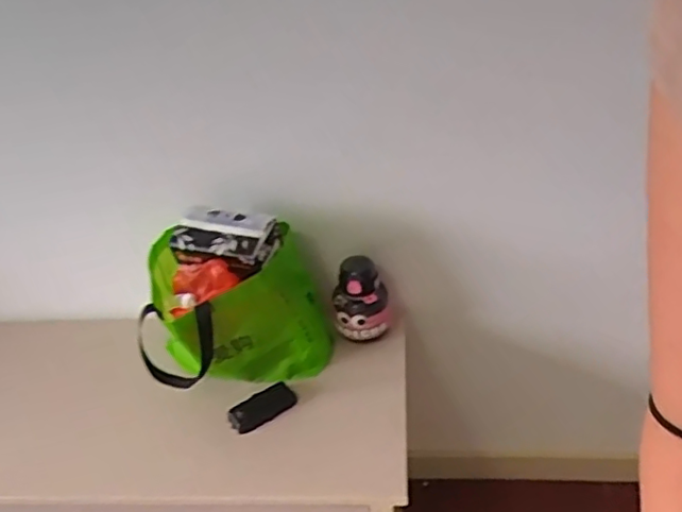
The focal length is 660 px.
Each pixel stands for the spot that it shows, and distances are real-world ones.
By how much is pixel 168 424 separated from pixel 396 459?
0.38 m

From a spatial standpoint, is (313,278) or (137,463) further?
(313,278)

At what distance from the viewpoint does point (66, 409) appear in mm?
1121

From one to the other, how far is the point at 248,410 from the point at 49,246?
53.5cm

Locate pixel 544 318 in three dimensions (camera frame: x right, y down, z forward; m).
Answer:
(0.406, 0.124, 1.315)

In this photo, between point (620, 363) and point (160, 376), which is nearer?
point (160, 376)

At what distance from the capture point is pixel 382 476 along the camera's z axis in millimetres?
955

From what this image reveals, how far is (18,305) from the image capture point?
1.48 m

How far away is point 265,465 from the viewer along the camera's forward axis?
1.00 metres

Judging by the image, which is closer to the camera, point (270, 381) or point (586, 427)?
point (270, 381)

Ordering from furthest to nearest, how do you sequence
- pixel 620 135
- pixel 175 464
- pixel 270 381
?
pixel 620 135 > pixel 270 381 > pixel 175 464

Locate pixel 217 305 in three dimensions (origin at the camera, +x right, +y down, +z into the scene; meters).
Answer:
(-0.193, 0.077, 1.031)

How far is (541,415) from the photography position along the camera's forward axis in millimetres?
1347

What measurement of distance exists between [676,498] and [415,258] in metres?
0.97

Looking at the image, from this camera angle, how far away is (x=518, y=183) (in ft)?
4.32

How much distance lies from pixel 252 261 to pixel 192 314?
123mm

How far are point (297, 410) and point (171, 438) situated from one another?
0.20 metres

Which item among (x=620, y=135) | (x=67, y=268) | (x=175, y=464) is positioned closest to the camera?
(x=175, y=464)

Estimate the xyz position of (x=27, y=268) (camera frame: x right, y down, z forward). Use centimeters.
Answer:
(-64.9, 2.5, 136.4)

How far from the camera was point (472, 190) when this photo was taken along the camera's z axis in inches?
51.65

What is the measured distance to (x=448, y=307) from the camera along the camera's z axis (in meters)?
1.24

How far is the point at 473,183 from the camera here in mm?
1300

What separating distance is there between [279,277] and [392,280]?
228 mm
